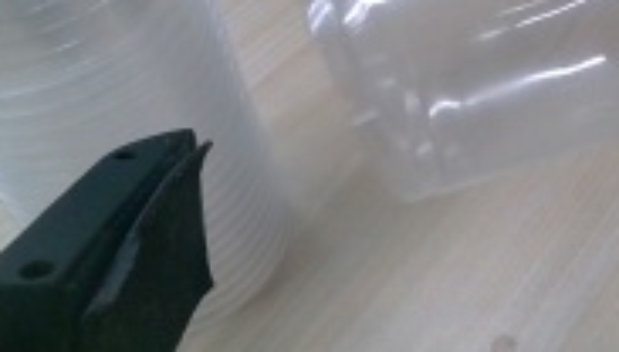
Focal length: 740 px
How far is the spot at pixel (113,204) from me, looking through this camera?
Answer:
Looks like 0.084 meters.
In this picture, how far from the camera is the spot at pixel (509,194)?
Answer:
Approximately 0.226 meters.
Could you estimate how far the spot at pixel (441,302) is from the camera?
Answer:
The depth is 0.205 meters.
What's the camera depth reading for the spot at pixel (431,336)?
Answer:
Its depth is about 0.198 meters.
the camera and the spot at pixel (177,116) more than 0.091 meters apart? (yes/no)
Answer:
Yes
